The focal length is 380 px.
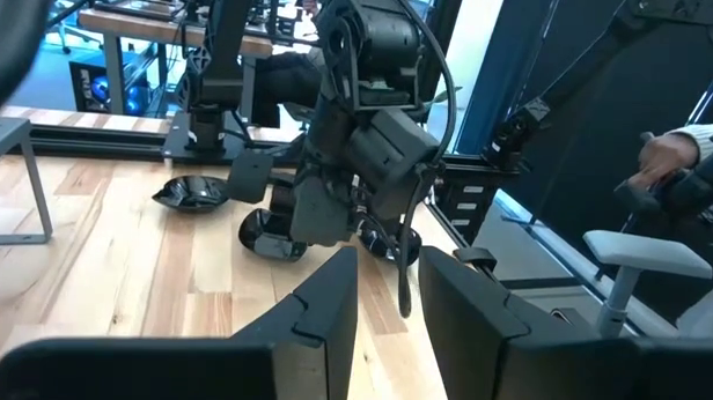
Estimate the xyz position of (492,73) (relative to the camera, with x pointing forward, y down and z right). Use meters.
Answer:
(2.993, -1.016, 1.089)

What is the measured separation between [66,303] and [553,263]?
7.674 ft

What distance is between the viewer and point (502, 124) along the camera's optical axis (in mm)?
789

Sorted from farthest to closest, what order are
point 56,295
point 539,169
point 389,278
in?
point 539,169
point 389,278
point 56,295

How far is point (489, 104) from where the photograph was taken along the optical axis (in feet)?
10.028

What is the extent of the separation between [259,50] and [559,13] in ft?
6.397

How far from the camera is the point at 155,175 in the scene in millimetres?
559

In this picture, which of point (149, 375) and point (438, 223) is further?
point (438, 223)

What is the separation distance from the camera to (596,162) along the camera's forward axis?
2014mm

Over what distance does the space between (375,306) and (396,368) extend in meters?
0.077

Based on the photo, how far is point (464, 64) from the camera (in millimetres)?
3313

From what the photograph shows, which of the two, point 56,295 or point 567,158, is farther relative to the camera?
point 567,158

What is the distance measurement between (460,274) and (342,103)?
233 millimetres

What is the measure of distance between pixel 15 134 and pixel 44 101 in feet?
9.300

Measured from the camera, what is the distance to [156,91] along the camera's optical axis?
8.252 feet

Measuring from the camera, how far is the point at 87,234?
425 millimetres

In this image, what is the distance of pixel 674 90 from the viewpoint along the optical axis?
5.496ft

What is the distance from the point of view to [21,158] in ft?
1.731

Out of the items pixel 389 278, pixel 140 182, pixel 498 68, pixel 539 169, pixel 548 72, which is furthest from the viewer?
pixel 498 68

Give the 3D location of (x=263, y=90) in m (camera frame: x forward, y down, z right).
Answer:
(2.143, -0.626, -0.533)

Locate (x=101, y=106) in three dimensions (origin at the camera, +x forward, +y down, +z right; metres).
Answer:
(2.149, -0.539, -1.477)

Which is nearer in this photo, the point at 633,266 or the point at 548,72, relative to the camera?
the point at 633,266

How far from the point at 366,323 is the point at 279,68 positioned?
77.40 inches
